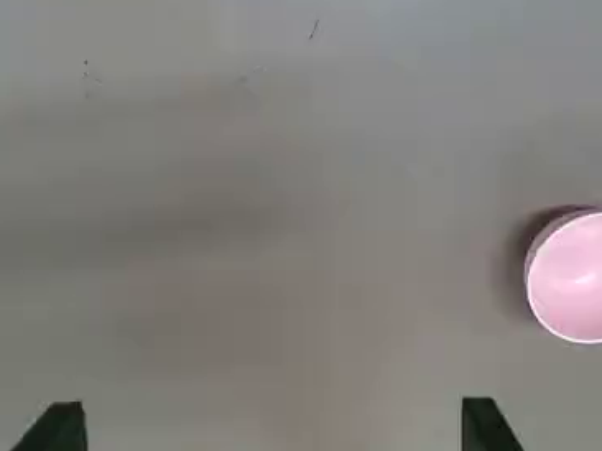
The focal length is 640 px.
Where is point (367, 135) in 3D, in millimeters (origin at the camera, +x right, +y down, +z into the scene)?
(57, -77, 536)

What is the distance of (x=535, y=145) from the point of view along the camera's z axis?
535 millimetres

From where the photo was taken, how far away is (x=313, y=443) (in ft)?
2.091

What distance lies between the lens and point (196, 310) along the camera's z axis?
23.35 inches

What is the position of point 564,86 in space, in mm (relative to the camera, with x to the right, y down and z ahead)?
(220, -116, 518)

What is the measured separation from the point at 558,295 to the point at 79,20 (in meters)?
0.464

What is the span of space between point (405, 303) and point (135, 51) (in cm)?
32.2

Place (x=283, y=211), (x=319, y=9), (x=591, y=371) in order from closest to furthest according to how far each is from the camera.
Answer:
(x=319, y=9)
(x=283, y=211)
(x=591, y=371)

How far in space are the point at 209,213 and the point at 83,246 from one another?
119 mm

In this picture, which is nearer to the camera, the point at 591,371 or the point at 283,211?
the point at 283,211

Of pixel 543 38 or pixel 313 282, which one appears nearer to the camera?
pixel 543 38

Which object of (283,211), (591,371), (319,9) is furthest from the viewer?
(591,371)

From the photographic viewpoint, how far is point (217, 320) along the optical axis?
1.955 feet

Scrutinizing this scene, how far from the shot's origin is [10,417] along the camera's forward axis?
2.097 ft

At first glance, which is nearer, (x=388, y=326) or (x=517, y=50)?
(x=517, y=50)

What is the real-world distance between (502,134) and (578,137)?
65 millimetres

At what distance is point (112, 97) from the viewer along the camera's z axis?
53.1 centimetres

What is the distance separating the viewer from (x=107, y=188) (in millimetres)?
558

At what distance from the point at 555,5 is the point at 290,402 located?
1.398ft

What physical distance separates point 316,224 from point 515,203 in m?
0.174

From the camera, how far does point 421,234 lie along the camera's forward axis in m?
0.563

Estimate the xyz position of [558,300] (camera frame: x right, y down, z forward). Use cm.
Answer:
(22.2, 6.4, 54.9)

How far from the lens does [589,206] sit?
1.801ft
